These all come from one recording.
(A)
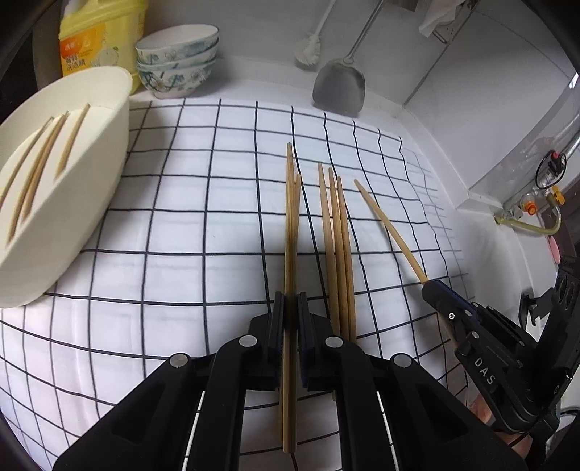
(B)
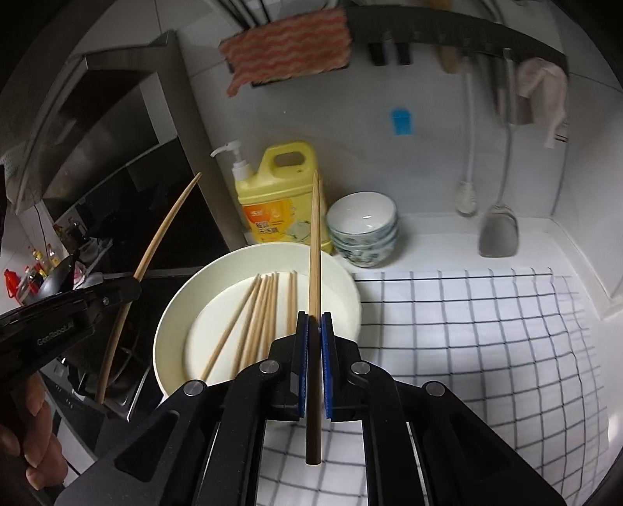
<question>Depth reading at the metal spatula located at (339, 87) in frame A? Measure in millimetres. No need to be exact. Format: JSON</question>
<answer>{"value_mm": 286}</answer>
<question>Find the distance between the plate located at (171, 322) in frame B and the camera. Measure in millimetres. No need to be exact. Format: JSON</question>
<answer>{"value_mm": 324}</answer>
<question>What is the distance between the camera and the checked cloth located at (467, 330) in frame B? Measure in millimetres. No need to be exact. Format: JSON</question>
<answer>{"value_mm": 281}</answer>
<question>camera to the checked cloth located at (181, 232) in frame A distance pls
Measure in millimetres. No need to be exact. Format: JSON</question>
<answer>{"value_mm": 164}</answer>
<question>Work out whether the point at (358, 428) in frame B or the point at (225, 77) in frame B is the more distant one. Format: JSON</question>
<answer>{"value": "point at (225, 77) in frame B"}</answer>
